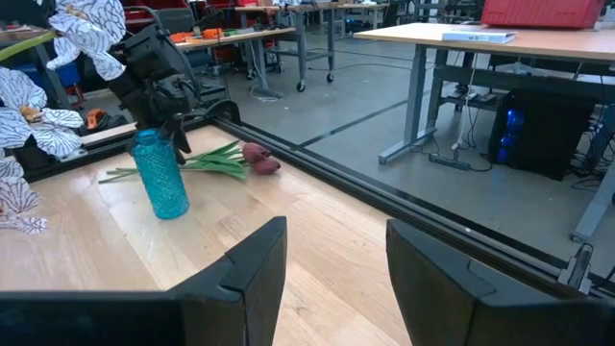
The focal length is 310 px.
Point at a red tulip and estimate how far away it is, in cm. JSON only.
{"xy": [255, 153], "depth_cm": 56.1}
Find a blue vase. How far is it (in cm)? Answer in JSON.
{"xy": [152, 148], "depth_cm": 42.7}
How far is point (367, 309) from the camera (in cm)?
33.2
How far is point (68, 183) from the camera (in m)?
0.592
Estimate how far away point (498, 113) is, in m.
2.118
